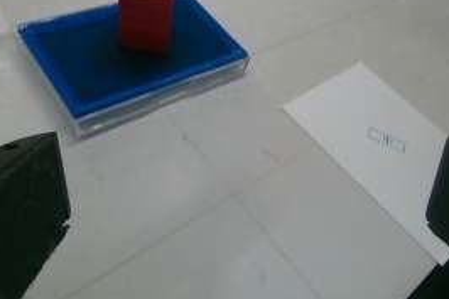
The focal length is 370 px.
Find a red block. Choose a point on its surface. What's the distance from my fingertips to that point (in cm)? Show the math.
Where the fingertips would meet: at (239, 164), depth ≈ 10.8 cm
Red block: at (146, 14), depth ≈ 22.6 cm
Ahead = object depth - fingertip depth = 22.6 - 10.8 = 11.8 cm
Right of the fingertips ≈ -5.2 cm
Down from the fingertips ≈ -9.8 cm
Distance = √(ahead² + right² + down²) = √(11.8² + (-5.2)² + (-9.8)²) = 16.2 cm
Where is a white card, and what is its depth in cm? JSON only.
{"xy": [372, 156], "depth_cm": 26.4}
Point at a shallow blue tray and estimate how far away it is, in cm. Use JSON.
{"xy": [85, 68], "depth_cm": 23.0}
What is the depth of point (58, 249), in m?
0.18
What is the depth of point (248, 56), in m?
0.27
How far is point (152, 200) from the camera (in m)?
0.21
